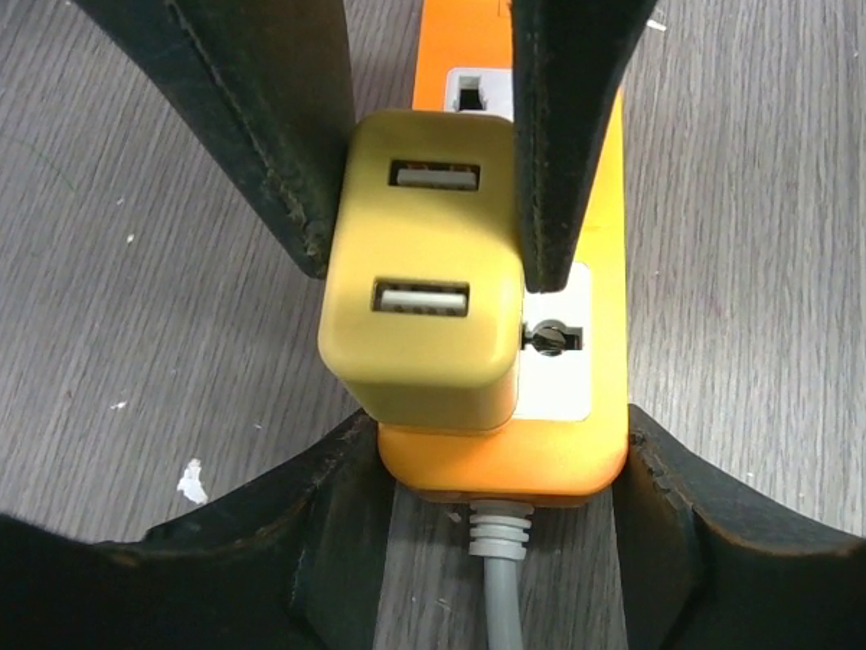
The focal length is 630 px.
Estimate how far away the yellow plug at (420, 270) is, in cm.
8.2
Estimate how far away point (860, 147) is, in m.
0.186
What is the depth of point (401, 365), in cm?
7.8
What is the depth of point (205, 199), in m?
0.168
